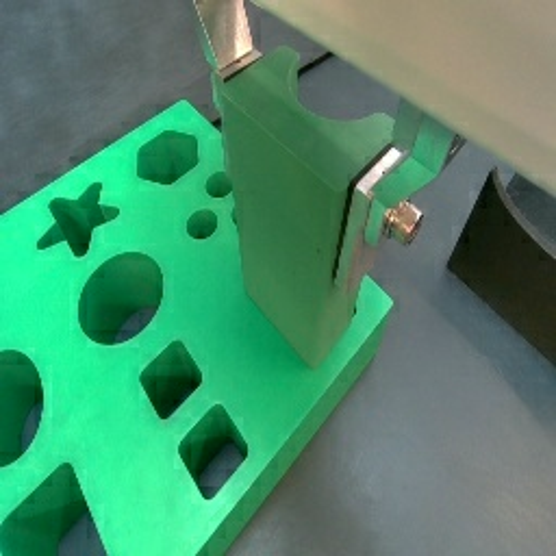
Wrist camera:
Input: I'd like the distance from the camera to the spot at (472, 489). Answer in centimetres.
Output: 20.1 cm.
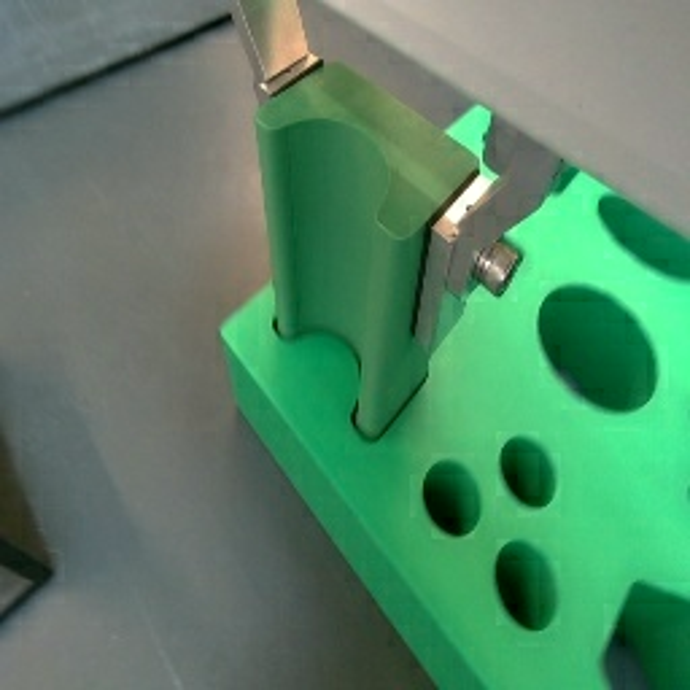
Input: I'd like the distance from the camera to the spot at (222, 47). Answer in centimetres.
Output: 37.5 cm.
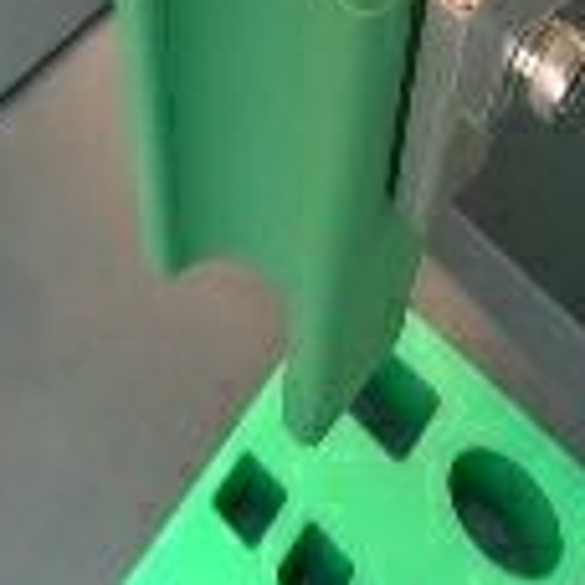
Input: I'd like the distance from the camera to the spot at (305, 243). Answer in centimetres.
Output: 13.4 cm.
